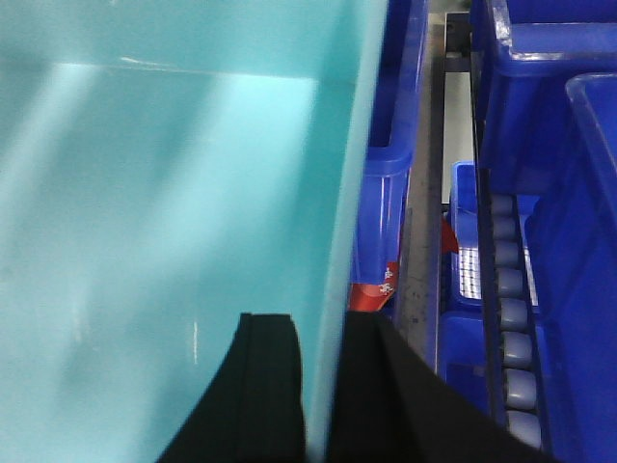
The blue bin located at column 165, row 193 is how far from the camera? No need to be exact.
Estimated at 0.22 m.

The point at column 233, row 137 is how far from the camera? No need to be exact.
Estimated at 0.22 m.

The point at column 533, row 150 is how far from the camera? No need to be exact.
Estimated at 0.50 m.

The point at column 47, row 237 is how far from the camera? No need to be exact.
Estimated at 0.22 m.

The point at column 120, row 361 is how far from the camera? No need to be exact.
Estimated at 0.23 m.

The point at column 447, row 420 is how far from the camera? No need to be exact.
Estimated at 0.07 m.

